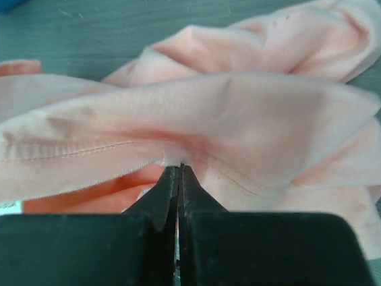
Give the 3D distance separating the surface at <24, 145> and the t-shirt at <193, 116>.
Close to 93 mm.
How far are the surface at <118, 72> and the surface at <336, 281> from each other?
About 316 mm.
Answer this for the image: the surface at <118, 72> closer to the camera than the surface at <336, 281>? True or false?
False.
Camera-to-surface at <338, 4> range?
Around 188 mm.
